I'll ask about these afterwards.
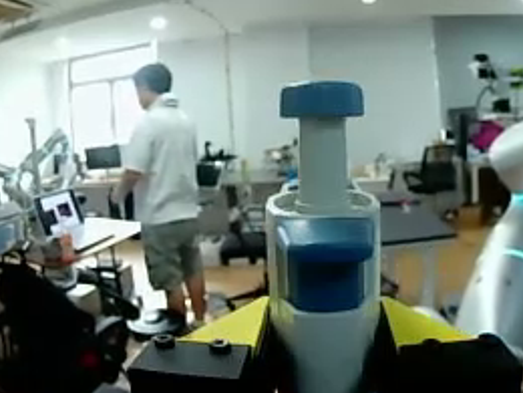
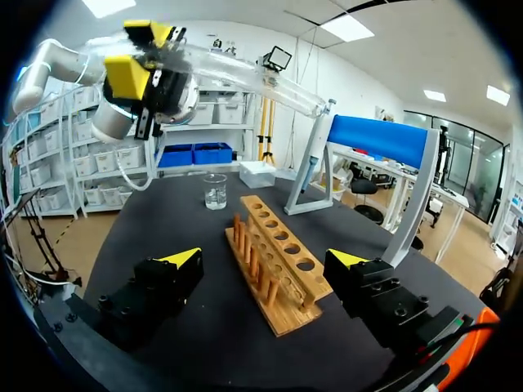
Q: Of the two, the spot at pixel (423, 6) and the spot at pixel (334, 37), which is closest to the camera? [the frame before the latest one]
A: spot at pixel (423, 6)
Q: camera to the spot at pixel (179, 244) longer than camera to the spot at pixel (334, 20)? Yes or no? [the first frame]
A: no
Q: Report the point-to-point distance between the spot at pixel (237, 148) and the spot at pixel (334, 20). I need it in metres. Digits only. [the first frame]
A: 2.00
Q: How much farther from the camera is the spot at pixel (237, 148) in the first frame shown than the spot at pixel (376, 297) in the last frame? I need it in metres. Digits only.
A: 5.34
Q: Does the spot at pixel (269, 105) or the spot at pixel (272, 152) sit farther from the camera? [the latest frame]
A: spot at pixel (272, 152)
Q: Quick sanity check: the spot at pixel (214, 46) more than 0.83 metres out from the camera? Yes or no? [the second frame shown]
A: yes
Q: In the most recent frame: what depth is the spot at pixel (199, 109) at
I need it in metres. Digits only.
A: 1.48
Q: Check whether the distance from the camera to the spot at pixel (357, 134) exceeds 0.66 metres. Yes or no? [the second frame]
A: no
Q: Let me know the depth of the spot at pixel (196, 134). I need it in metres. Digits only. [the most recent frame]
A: 2.12
